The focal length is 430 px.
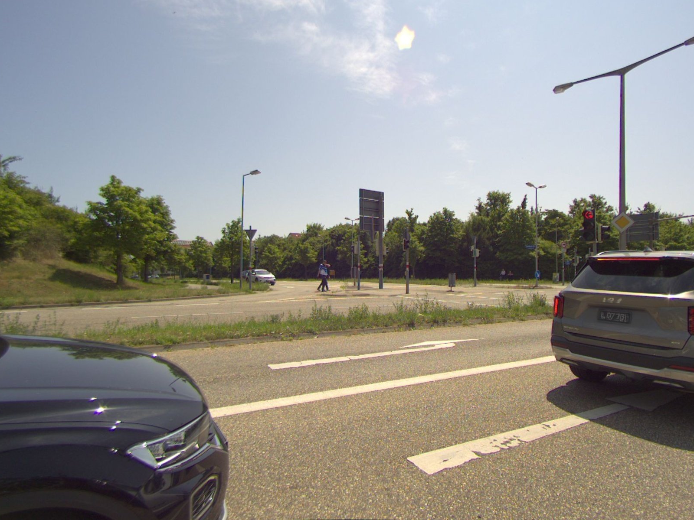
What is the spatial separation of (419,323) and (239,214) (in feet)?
117

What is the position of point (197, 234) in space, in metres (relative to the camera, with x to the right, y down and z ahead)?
(-18.47, -3.04, 53.19)

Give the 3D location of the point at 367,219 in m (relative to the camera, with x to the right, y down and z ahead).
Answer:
(1.44, -2.71, 29.90)

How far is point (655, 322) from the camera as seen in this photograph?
4184 mm

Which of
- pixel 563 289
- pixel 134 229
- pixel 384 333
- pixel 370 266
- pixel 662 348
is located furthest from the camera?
pixel 370 266

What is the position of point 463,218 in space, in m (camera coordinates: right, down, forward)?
(18.77, -6.44, 68.52)

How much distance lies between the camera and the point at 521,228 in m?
56.2

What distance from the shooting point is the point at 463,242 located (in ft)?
199

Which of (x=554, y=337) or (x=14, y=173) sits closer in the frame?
(x=554, y=337)

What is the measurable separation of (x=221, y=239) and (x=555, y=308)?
1572 inches

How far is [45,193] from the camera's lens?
39.5 meters

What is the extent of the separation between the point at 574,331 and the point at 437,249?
56315 mm

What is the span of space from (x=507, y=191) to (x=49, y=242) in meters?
60.6

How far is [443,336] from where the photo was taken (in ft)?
27.9

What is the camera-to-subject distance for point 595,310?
15.7ft

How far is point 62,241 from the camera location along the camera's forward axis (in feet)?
94.7

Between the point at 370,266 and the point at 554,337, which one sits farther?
the point at 370,266

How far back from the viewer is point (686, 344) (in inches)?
157

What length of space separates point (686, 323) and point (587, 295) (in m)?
0.91

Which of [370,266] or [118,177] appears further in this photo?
[370,266]

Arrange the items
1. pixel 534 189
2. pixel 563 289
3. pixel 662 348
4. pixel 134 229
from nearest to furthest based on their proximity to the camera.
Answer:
pixel 662 348
pixel 563 289
pixel 134 229
pixel 534 189

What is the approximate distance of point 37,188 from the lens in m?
34.9

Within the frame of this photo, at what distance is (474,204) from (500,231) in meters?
9.83
